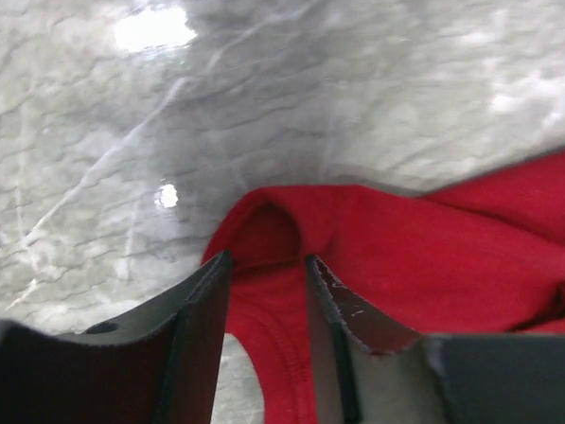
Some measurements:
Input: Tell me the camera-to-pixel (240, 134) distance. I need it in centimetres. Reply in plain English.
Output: From the lens, pixel (240, 134) is about 13.8 centimeters away.
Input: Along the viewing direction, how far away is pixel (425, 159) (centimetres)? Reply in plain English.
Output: The range from the camera to pixel (425, 159) is 15.2 centimeters.
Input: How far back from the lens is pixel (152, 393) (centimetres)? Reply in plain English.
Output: Pixel (152, 393) sits 6.2 centimeters from the camera.
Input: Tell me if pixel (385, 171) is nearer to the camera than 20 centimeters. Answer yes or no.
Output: yes
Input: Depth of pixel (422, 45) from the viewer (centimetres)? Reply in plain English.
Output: Pixel (422, 45) has a depth from the camera of 13.1 centimeters.
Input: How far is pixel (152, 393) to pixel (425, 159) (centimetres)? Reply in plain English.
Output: The distance separating pixel (152, 393) and pixel (425, 159) is roughly 13.2 centimeters.
